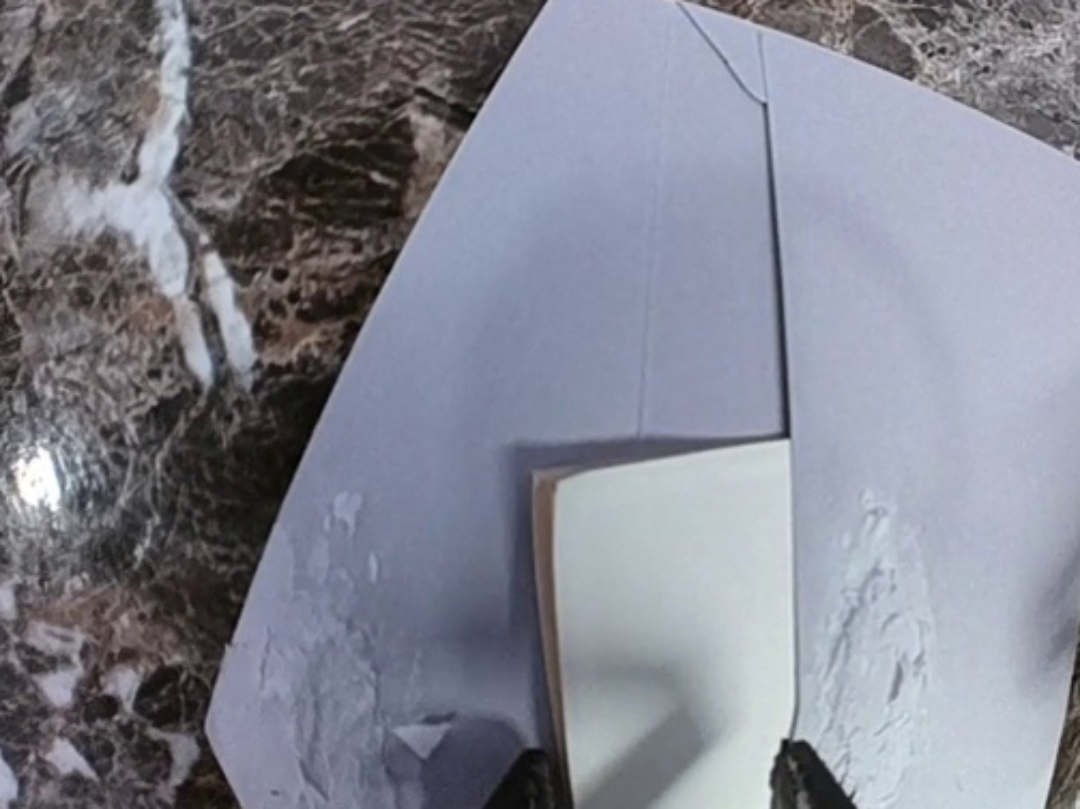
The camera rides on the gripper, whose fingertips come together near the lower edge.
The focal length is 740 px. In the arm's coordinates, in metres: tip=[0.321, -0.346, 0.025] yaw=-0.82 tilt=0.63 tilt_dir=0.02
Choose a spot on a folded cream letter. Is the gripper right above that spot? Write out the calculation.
Folded cream letter: pixel (668, 621)
Spot straight below the gripper: (646, 759)
Gap right in the image ≈ 0.004 m
Gap up in the image ≈ 0.021 m
Image right, in the arm's axes = (cos(yaw), sin(yaw)) = (cos(-0.82), sin(-0.82)) = (0.682, -0.731)
Image up, in the arm's axes = (-sin(yaw), cos(yaw)) = (0.731, 0.682)
Move = gap right × image right + gap up × image up = 0.004 × (0.682, -0.731) + 0.021 × (0.731, 0.682) = (0.018, 0.011) m
Goal = tip + move = (0.321, -0.346) + (0.018, 0.011) = (0.339, -0.335) m
Length of the move = √(0.018² + 0.011²) = 0.021 m
Lined up (within 0.02 m)? 0.021 ≥ 0.02, so no
